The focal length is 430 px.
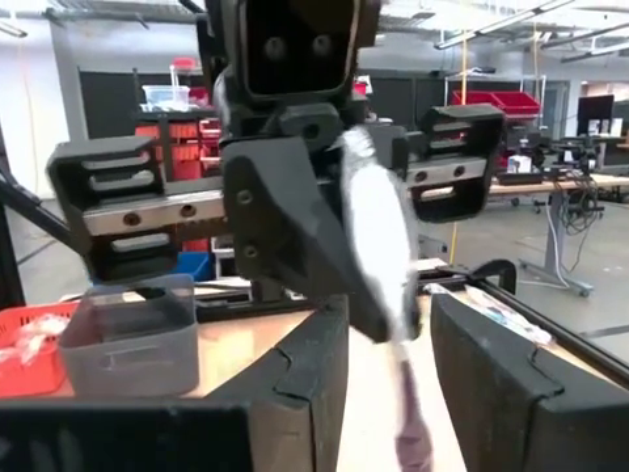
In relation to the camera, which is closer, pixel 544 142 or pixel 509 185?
pixel 509 185

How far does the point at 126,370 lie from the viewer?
1.502 ft

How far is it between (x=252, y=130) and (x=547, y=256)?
3125 mm

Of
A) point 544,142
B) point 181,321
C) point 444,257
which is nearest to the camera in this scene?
point 181,321

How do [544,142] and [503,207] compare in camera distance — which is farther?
[503,207]

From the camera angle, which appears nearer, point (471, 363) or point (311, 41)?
point (471, 363)

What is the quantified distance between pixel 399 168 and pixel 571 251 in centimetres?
339.6

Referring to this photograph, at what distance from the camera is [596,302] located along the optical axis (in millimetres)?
2498

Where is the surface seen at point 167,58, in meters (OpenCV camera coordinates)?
(-1.614, -1.957, 4.791)

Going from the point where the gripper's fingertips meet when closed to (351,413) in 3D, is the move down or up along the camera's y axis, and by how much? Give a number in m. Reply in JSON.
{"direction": "down", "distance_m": 0.166}

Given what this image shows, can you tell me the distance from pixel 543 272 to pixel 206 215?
10.440 feet

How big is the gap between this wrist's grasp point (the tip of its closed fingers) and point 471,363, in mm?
35

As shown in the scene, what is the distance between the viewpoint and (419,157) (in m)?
0.192

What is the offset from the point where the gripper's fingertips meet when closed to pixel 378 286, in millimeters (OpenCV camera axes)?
(-1, -5, 8)

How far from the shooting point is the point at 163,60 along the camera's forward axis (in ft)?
15.705

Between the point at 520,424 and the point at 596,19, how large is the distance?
6.183 metres

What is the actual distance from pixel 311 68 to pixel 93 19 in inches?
216.32

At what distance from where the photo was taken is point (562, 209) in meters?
2.737

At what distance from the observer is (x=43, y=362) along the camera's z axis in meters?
0.482

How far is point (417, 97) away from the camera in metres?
4.656

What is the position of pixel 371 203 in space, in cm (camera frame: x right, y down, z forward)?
(1.7, -1.0, 12.8)

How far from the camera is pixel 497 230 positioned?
4101 millimetres

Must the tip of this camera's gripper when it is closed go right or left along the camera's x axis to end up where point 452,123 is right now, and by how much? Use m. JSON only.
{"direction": "right", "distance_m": 0.042}

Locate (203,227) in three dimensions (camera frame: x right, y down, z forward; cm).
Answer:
(-4.5, -0.3, 17.8)

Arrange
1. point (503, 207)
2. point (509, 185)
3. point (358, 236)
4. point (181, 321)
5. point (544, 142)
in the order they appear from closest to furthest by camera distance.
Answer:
point (358, 236)
point (181, 321)
point (509, 185)
point (544, 142)
point (503, 207)

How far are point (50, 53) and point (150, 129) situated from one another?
10.134 feet

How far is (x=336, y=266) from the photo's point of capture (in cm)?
12.5
